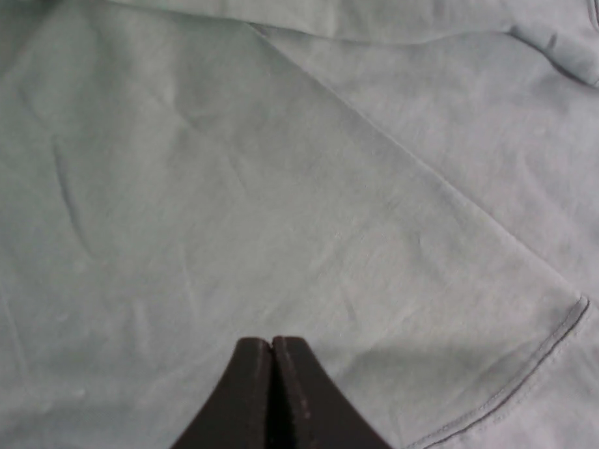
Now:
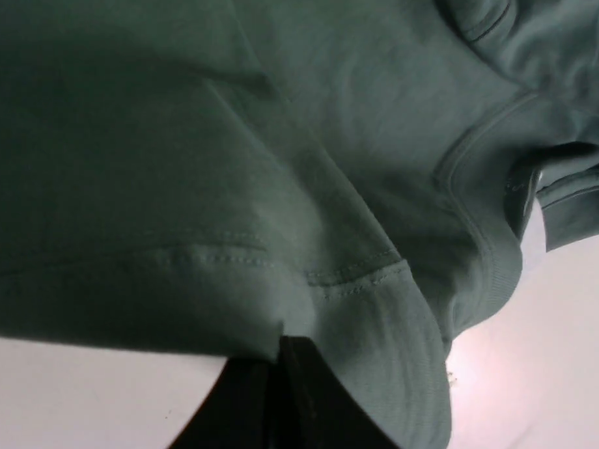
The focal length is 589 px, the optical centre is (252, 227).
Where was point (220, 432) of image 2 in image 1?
on the gripper
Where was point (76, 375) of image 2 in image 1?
out of view
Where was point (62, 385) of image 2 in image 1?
out of view
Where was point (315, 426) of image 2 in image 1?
on the gripper
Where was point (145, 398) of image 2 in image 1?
out of view
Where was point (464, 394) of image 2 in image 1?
out of view
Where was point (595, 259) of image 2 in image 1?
out of view
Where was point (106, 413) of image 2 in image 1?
out of view
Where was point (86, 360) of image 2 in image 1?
out of view
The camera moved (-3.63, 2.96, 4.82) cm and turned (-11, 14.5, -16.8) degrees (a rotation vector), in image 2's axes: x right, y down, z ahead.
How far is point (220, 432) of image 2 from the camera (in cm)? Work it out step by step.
Match in image 1: it moves with the camera, so can't triangulate
Estimated depth: about 8.1 cm
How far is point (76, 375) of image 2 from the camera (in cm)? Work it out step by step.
Match in image 1: out of view, so can't triangulate
Estimated depth: about 20.7 cm
